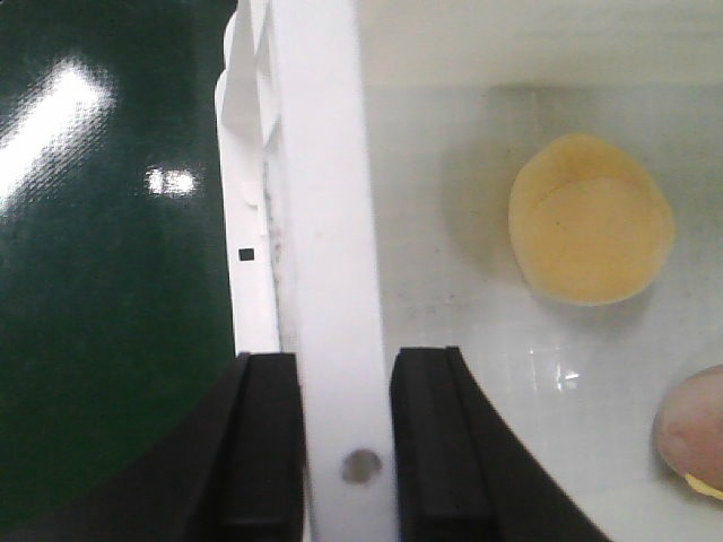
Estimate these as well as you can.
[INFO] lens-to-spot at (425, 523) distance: 6.7 cm
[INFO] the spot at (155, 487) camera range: 6.8 cm
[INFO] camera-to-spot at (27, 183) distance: 29.2 cm
